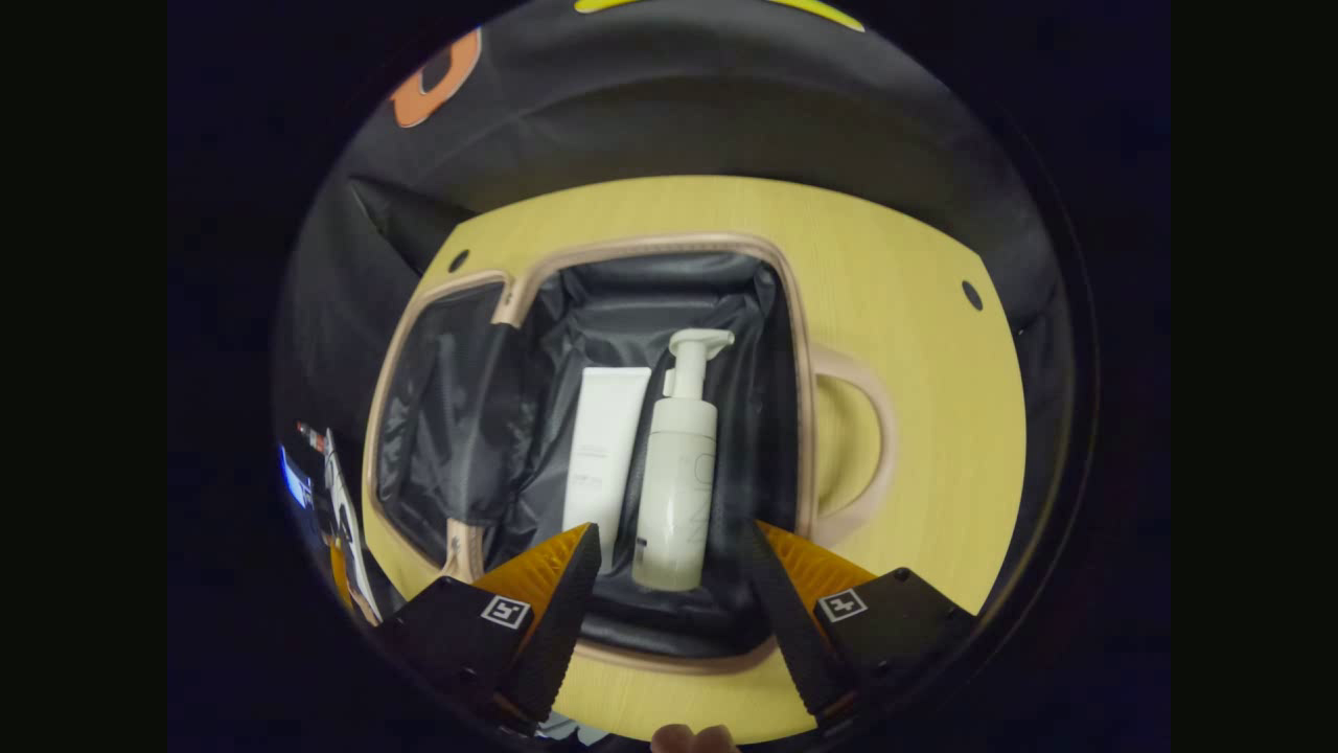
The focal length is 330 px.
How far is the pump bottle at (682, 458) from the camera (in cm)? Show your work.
Physical span: about 4.0 cm
Opposite edges: (645, 454), (714, 463)
Apparent span = sqrt((714 - 645)^2 + (463 - 454)^2) = 70 px
Depth = focal length * physical span / apparent span = 330 * 4.0 / 70 = 18.9 cm
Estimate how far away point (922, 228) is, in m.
0.322
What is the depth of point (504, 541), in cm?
21.4
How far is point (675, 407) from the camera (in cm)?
19.6
